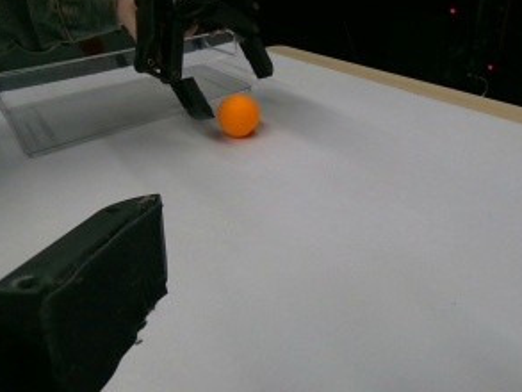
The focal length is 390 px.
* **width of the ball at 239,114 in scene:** 40 millimetres
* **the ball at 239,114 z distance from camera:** 360 millimetres
